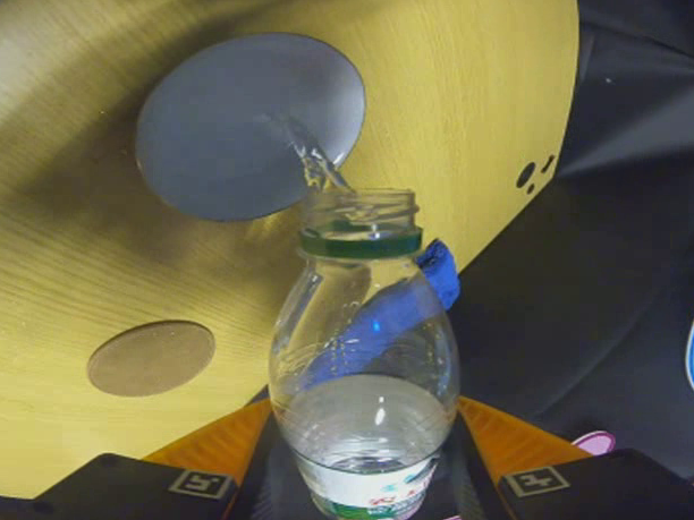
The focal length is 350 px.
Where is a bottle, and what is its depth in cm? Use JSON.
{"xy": [364, 347], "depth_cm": 9.6}
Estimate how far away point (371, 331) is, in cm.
9.6
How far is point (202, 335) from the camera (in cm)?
21.9
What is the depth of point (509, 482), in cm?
7.1
